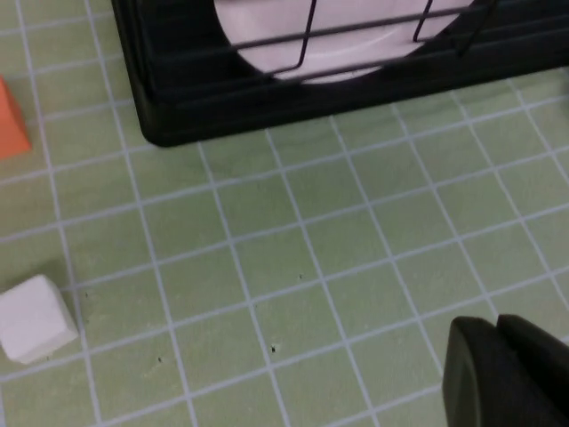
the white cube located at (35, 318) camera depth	296mm
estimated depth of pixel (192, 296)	338mm
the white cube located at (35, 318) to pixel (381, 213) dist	227mm
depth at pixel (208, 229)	359mm
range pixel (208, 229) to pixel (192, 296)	47mm
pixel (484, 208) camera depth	386mm
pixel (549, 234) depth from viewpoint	384mm
